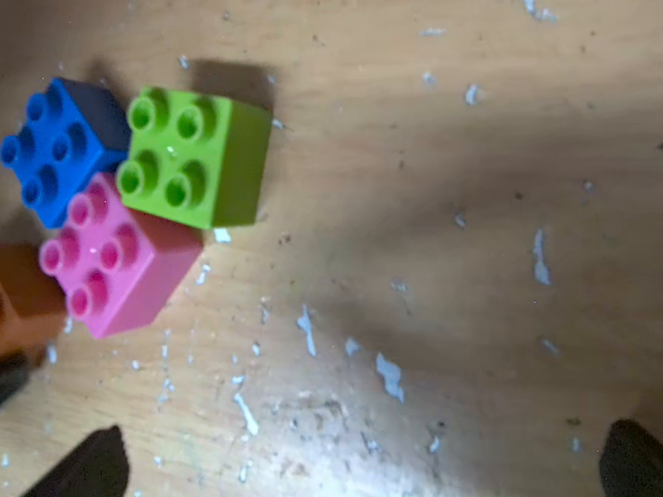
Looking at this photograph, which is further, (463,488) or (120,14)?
(120,14)

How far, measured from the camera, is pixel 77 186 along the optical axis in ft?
0.478

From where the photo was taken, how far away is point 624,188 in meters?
0.103

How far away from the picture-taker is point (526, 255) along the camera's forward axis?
0.112 metres

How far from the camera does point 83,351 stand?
0.572 ft

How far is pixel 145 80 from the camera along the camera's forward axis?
0.159m

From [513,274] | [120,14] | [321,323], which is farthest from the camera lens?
[120,14]

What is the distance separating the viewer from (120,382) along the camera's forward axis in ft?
0.550

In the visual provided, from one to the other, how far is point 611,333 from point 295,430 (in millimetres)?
81

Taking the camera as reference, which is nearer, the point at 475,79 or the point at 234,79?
the point at 475,79

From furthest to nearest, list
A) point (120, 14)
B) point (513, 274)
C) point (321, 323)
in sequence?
point (120, 14) → point (321, 323) → point (513, 274)

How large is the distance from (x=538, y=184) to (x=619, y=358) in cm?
3.7

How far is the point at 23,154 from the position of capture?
5.95 inches

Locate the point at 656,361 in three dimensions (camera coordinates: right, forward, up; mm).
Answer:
(66, 103, -21)

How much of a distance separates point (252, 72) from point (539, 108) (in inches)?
3.12

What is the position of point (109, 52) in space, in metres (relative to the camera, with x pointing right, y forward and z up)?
(-0.075, 0.166, 0.063)

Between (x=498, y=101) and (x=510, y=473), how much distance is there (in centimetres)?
7.8

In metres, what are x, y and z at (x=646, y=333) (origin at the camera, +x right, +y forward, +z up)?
(0.065, 0.104, -0.016)

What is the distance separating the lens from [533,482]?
115 millimetres

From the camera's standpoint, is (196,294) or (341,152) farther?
(196,294)

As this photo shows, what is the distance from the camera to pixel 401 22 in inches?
4.78

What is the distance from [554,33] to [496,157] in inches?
1.15
